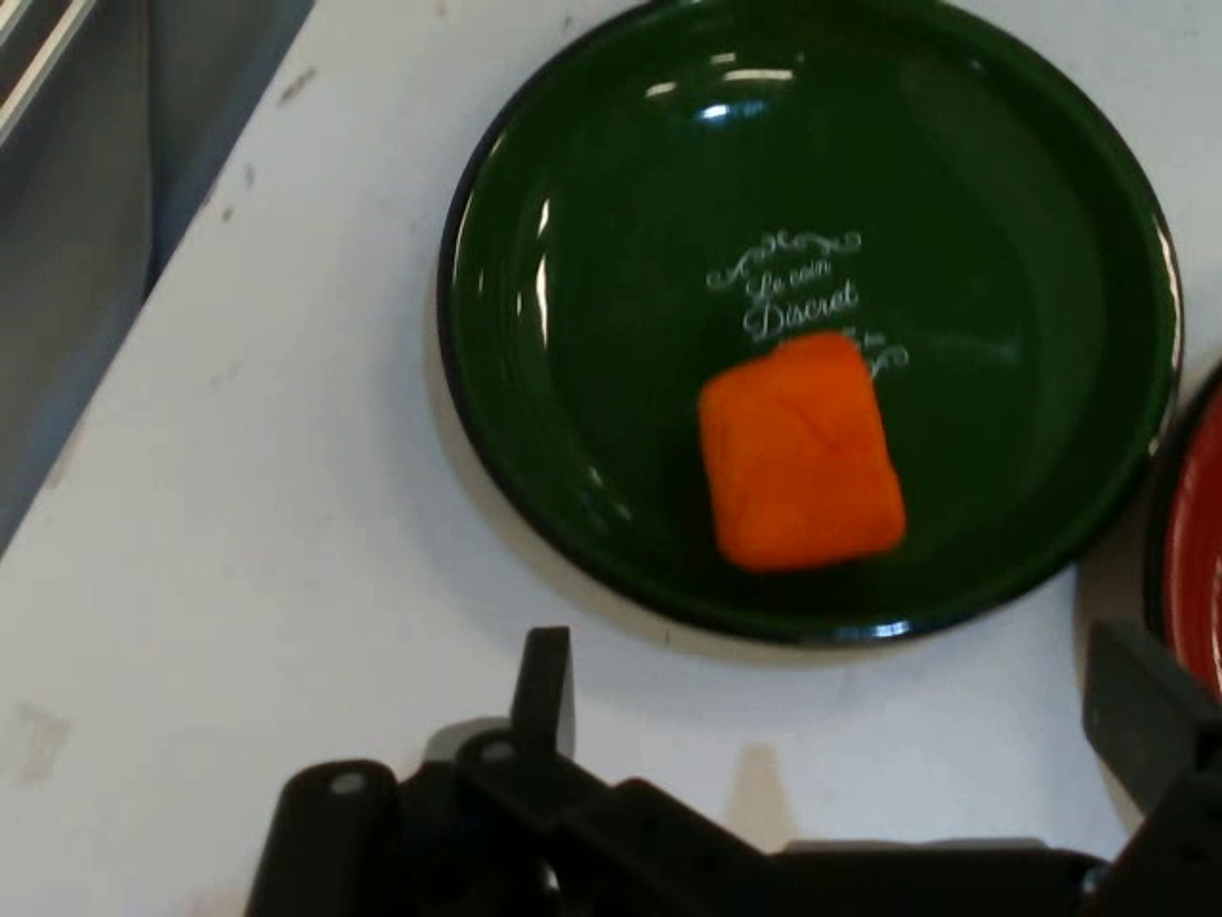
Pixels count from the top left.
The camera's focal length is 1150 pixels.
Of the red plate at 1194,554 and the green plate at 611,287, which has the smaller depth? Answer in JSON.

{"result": "red plate"}

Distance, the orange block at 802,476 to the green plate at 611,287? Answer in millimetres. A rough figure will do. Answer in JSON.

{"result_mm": 112}

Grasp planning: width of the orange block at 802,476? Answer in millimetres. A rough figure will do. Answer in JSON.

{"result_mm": 49}

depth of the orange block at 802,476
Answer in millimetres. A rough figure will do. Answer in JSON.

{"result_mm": 310}

